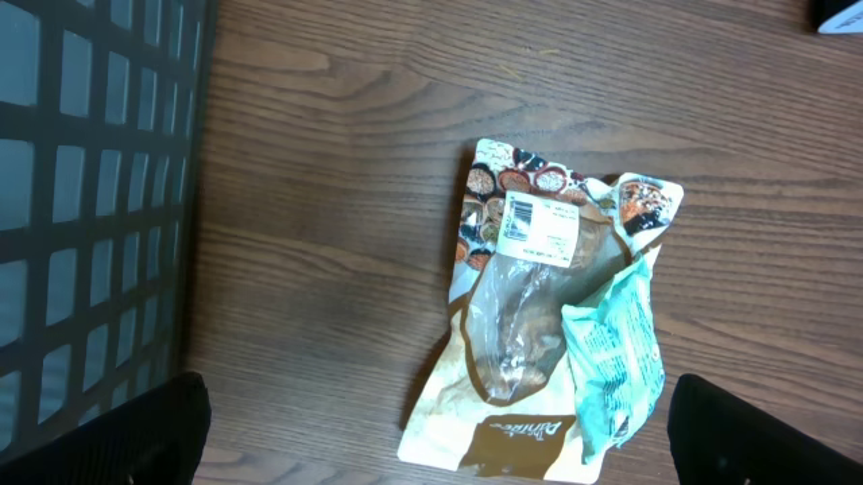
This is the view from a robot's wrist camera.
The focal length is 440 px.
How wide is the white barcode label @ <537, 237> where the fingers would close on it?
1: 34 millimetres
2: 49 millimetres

2

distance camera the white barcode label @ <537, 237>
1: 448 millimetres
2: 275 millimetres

2

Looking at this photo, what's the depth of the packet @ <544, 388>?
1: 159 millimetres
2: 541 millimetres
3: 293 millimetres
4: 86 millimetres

3

